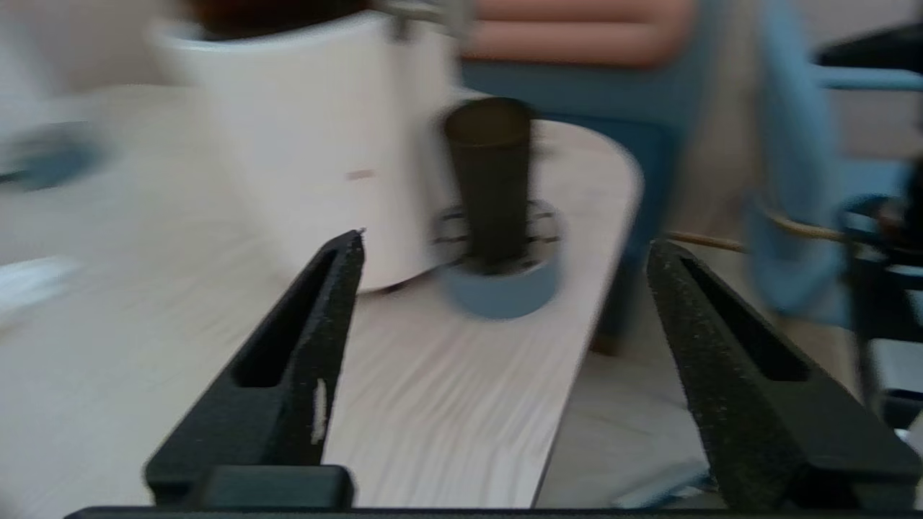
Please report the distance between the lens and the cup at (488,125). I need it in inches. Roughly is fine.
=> 15 in
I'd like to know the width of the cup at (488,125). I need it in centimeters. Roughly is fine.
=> 6 cm
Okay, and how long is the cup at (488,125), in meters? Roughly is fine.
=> 0.14 m
